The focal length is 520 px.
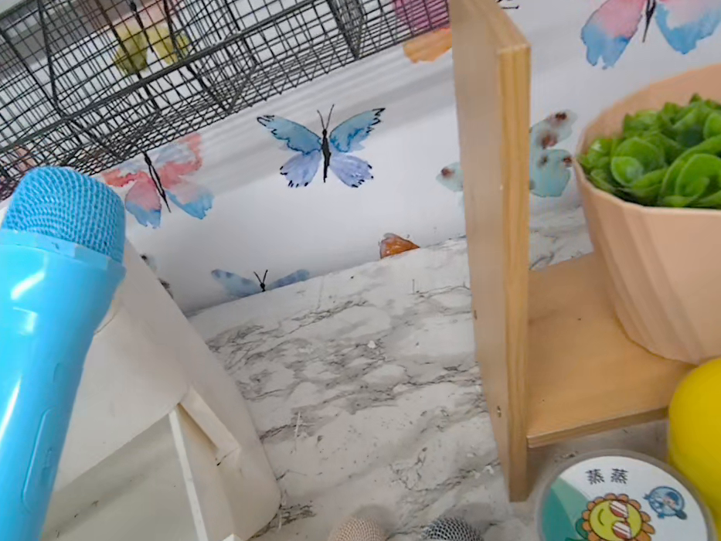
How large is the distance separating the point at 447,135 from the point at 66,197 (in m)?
0.48

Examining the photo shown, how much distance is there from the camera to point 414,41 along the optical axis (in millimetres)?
561

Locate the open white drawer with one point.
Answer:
(164, 517)

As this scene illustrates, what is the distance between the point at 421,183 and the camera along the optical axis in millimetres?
648

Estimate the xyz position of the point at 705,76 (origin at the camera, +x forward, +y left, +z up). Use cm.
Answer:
(33.6, -20.4, 10.5)

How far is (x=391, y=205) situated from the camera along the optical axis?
2.192 feet

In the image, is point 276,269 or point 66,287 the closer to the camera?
point 66,287

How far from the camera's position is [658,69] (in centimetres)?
55.0

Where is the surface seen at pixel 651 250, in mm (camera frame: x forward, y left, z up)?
(281, -150, 8)

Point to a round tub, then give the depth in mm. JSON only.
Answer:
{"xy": [626, 524], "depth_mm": 266}

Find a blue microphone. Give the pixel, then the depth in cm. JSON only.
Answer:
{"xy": [25, 395], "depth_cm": 18.0}

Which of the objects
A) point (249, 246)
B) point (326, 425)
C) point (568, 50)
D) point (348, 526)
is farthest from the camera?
point (249, 246)

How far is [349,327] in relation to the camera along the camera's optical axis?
1.985 ft

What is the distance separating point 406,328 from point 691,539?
0.34 m

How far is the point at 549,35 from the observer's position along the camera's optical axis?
543mm

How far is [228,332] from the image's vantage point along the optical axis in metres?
0.69

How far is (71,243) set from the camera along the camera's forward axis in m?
0.19

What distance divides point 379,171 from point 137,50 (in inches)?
11.40

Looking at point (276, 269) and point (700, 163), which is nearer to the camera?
point (700, 163)

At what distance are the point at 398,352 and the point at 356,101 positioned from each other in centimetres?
26.2
